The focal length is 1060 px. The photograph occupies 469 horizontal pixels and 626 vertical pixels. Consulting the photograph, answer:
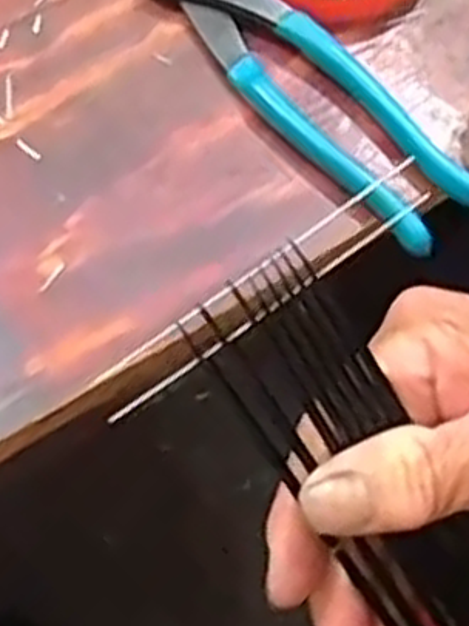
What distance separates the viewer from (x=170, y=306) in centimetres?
36.4

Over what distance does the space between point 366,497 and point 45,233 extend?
16.2 cm

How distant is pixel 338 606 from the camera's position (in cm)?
29.5

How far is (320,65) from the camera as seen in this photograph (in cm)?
39.1

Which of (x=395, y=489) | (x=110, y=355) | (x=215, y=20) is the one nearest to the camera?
(x=395, y=489)

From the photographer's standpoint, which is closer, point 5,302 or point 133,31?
point 5,302

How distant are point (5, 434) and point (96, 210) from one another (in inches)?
3.29

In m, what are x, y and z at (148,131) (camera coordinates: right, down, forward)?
(-0.032, -0.067, 0.389)

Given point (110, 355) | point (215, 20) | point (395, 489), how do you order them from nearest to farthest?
point (395, 489) → point (110, 355) → point (215, 20)

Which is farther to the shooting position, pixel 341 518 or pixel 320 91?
pixel 320 91

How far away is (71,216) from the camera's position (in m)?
0.378

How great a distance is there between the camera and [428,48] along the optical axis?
40.3 centimetres

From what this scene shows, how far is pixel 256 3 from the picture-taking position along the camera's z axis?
1.301ft

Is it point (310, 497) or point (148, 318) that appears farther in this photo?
point (148, 318)

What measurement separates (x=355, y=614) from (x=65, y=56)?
0.235 m

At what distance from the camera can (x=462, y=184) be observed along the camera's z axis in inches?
14.41

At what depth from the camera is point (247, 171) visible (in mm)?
379

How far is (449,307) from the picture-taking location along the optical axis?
0.923 feet

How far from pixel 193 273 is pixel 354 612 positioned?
0.419ft

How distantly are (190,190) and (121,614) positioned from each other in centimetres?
29.7

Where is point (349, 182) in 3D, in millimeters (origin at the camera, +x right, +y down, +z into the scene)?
(41, -47, 375)

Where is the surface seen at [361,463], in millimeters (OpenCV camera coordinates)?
(33, 39, 277)

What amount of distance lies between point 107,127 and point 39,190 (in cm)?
3.5
